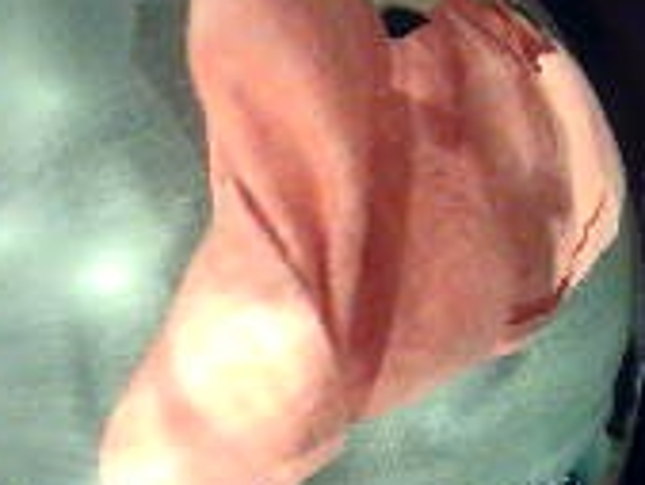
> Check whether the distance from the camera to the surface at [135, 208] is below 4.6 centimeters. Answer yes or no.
no
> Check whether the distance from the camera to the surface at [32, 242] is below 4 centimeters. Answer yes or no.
no
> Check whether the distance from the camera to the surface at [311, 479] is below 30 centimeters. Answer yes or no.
yes
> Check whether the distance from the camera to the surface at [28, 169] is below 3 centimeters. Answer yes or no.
no
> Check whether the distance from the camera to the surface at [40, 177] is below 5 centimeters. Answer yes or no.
no
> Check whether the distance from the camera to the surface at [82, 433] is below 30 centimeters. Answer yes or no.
yes
